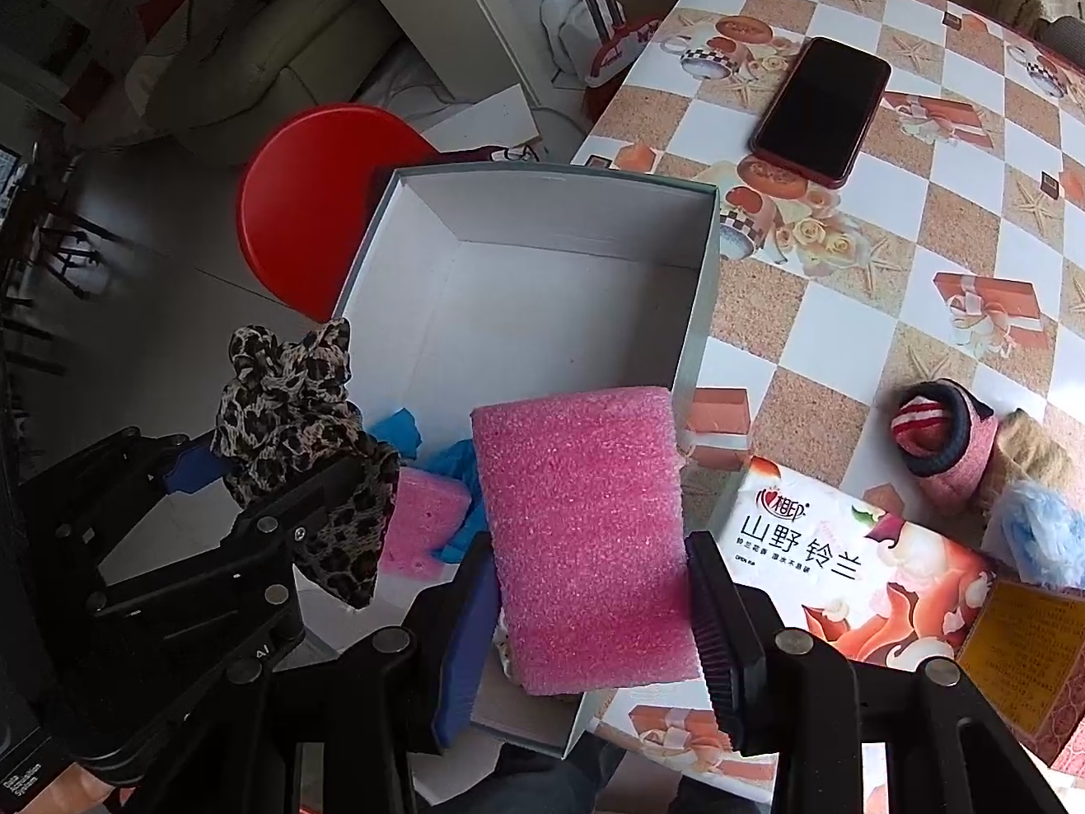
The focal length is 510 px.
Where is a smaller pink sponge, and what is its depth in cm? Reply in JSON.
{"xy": [424, 522], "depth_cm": 29.5}
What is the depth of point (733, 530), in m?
0.233
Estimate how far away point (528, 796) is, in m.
0.354
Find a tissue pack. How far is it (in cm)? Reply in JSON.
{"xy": [836, 576], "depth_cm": 21.5}
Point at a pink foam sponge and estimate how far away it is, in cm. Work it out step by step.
Location: (585, 535)
Endpoints: (494, 553), (682, 530)
Size in pixels = √((682 - 494)² + (553 - 530)²) = 189 px
Real size ≈ 4.2 cm
Distance = focal length × real size / size in pixels = 510 × 4.2 / 189 = 11.3 cm
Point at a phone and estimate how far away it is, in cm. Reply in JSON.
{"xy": [824, 98], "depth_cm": 31.4}
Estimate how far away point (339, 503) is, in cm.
16.1
